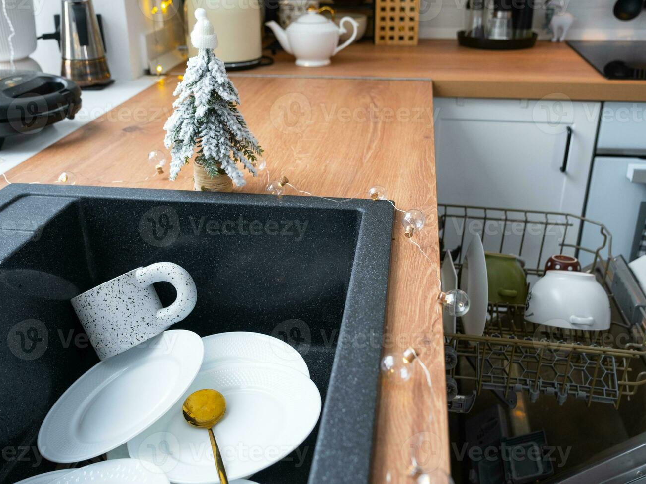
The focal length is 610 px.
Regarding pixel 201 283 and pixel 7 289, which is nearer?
pixel 7 289

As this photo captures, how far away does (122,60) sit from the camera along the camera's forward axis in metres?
1.64

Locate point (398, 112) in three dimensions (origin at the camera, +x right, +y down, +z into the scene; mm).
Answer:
(166, -285, 1343)

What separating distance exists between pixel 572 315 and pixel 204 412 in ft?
2.01

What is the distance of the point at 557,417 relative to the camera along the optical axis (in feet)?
3.67

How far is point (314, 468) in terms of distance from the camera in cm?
44

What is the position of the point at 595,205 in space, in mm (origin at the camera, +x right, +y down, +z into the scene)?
(737, -98, 1648)

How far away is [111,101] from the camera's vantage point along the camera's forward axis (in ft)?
4.79

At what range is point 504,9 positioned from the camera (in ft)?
6.35

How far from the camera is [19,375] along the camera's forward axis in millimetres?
732

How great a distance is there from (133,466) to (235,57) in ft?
4.40

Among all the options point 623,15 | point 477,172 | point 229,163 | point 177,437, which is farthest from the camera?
point 623,15

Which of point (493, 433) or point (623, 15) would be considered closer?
point (493, 433)

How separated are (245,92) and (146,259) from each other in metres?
0.76

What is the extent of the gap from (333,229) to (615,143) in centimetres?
107

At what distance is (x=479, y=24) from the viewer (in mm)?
1991

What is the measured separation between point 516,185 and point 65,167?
3.83ft

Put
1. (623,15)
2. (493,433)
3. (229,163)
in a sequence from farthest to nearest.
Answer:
(623,15), (493,433), (229,163)

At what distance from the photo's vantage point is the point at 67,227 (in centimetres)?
85

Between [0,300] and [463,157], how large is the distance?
1260mm

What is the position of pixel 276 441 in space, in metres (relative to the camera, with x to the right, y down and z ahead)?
(-0.05, 0.22, 0.67)

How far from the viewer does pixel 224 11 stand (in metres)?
1.63

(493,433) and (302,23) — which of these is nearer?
(493,433)
